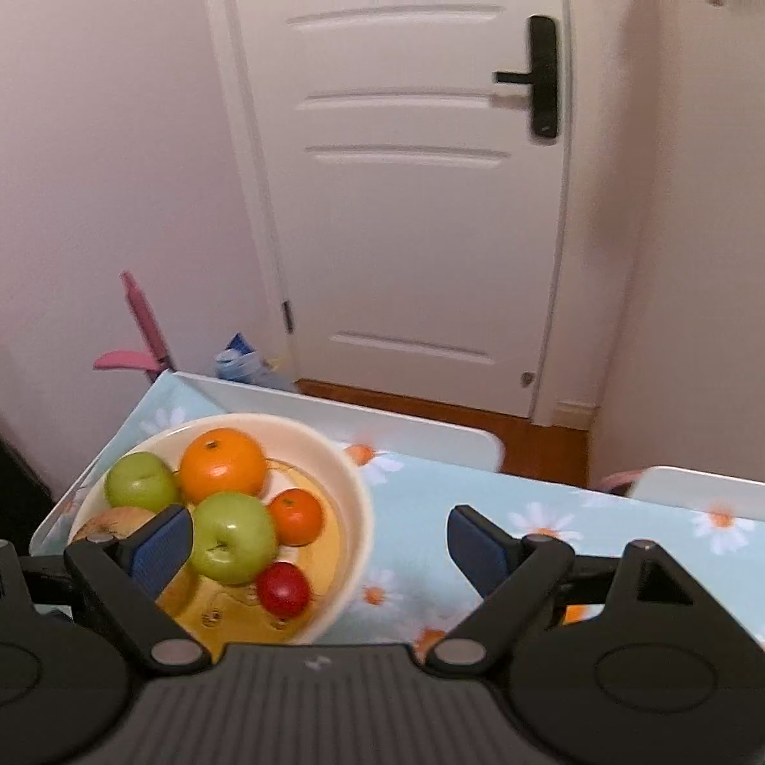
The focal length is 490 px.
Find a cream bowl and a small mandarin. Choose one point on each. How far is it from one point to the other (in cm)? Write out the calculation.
Cream bowl: at (355, 492), depth ≈ 29.7 cm
Small mandarin: at (296, 515), depth ≈ 29.1 cm
Offset across the image ≈ 3.9 cm
Depth offset = 29.7 - 29.1 = 0.6 cm
Straight-line distance = √(offset across the image² + depth offset²) = √(3.9² + 0.6²) = 3.9 cm
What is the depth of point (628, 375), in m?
0.944
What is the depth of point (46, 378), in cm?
79.1
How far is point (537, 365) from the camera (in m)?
1.245
